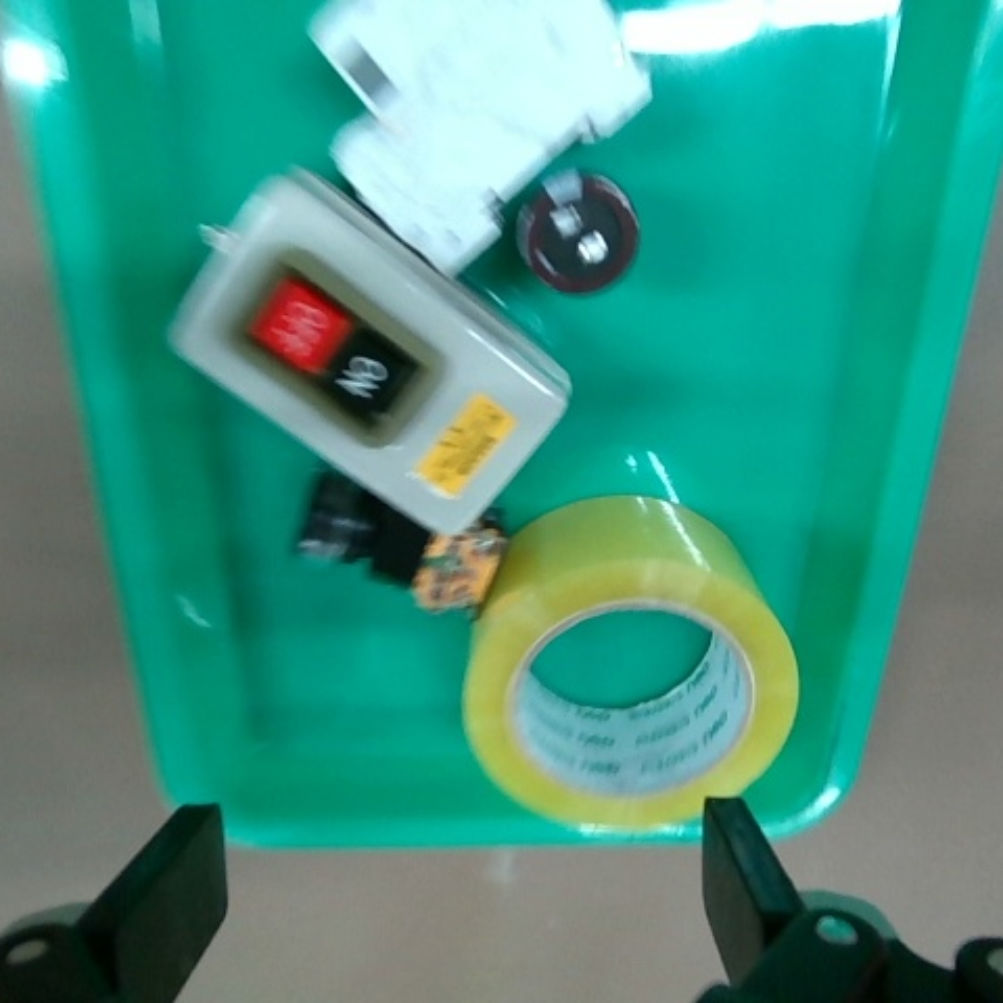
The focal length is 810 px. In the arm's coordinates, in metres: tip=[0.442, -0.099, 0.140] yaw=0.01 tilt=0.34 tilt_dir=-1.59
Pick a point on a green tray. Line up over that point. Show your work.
Green tray: pixel (807, 168)
Spot straight below the gripper: (489, 551)
Offset right in the image ≈ 0.098 m
Offset up in the image ≈ 0.116 m
Image right, in the arm's axes = (cos(yaw), sin(yaw)) = (cos(0.01), sin(0.01)) = (1.000, 0.010)
Image up, in the arm's axes = (-sin(yaw), cos(yaw)) = (-0.010, 1.000)
Move = offset right · image right + offset up · image up = 0.098 · (1.000, 0.010) + 0.116 · (-0.010, 1.000) = (0.097, 0.117) m
New position = tip + move = (0.442, -0.099) + (0.097, 0.117) = (0.539, 0.018) m
Length of the move = √(0.097² + 0.117²) = 0.152 m
Lined up before moving (within 0.02 m)? 0.152 ≥ 0.02, so no
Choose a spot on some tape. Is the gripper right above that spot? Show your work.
Tape: pixel (617, 767)
Spot straight below the gripper: (489, 551)
Offset right in the image ≈ 0.045 m
Offset up in the image ≈ -0.086 m
Image right, in the arm's axes = (cos(yaw), sin(yaw)) = (cos(0.01), sin(0.01)) = (1.000, 0.010)
Image up, in the arm's axes = (-sin(yaw), cos(yaw)) = (-0.010, 1.000)
Move = offset right · image right + offset up · image up = 0.045 · (1.000, 0.010) + (-0.086) · (-0.010, 1.000) = (0.046, -0.086) m
New position = tip + move = (0.442, -0.099) + (0.046, -0.086) = (0.488, -0.185) m
Length of the move = √(0.046² + (-0.086)²) = 0.098 m
Lined up (within 0.02 m)? 0.098 ≥ 0.02, so no
